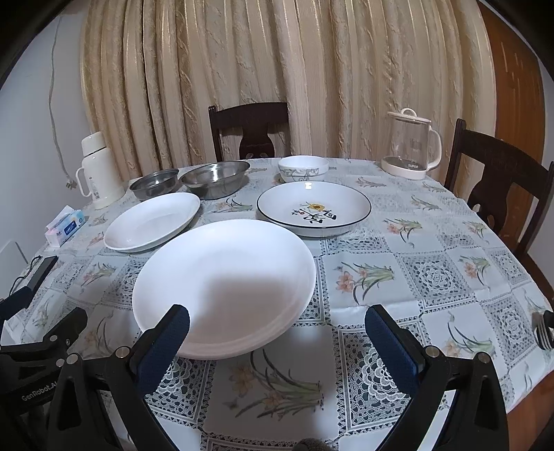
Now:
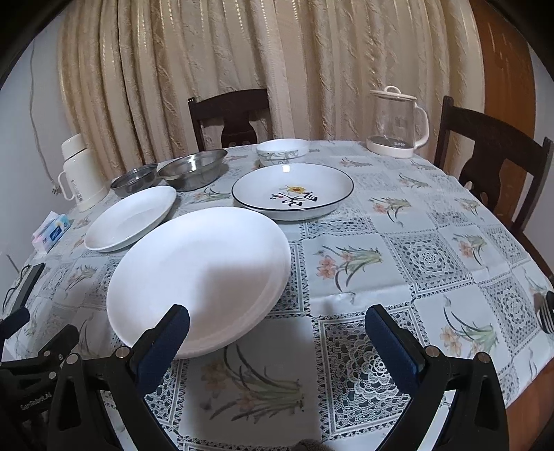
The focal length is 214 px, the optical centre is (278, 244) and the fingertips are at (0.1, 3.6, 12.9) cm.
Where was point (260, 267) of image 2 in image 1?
[284, 279]
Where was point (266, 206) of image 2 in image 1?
[289, 222]
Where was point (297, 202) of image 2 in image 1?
[318, 219]
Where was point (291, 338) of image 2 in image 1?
[312, 344]
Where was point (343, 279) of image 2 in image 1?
[360, 293]
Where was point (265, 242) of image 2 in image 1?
[289, 256]
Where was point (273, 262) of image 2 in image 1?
[298, 275]
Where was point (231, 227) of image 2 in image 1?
[256, 239]
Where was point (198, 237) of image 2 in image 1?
[224, 247]
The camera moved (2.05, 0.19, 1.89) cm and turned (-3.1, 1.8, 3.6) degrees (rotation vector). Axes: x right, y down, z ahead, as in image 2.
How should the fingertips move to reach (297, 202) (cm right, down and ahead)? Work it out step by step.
Same point in image 1: (318, 219)
Lens distortion: small
Without the rotation = (318, 219) rotated by (3.1, -1.8, -3.6) degrees = (309, 205)
Shift in x = 309 − 297 = 12 px
Pixels from centre = 309 − 278 = 31 px
Depth = (focal length × move right − pixels from centre × move ahead) ÷ shift = (214 × 2.05 − 31 × 1.89) ÷ 12 = (438.7 − 58.59) ÷ 12 = 380.11 ÷ 12 = 31.7 cm
Right of the camera = (x − centre x) × depth ÷ focal length = (297 − 278) × 31.7 ÷ 214 = 2.8 cm
Down from the camera = (y − centre y) × depth ÷ focal length = (202 − 244) × 31.7 ÷ 214 = -6.2 cm
From the fingertips = (right, down, depth) − fingertips = (2.8, -6.2, 31.7) − (0.1, 3.6, 12.9) = (2.7, -9.8, 18.8) cm
Would the fingertips close on that exact spot? no
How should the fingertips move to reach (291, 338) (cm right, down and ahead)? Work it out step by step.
Same point in image 1: (312, 344)
Lens distortion: too large to triangulate
Estimated depth ≈ 16.0 cm
Right of the camera ≈ 1.0 cm
Down from the camera ≈ 7.5 cm
From the fingertips = (right, down, depth) − fingertips = (1.0, 7.5, 16.0) − (0.1, 3.6, 12.9) = (0.9, 3.9, 3.1) cm
Would the fingertips close on that exact spot? no
